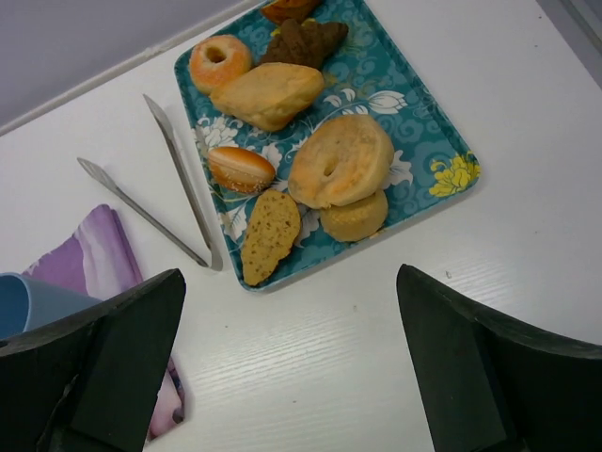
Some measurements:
**quick one: in the image, would the small round bun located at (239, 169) go down or up to get to the bread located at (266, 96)?**
up

**Hey, if someone wanted to slide the small round bun so it lines up with the gripper, would they push it right or left in the photo?**
right

**Does a leftward translation of the gripper move it toward the bread? Yes or no?**
yes

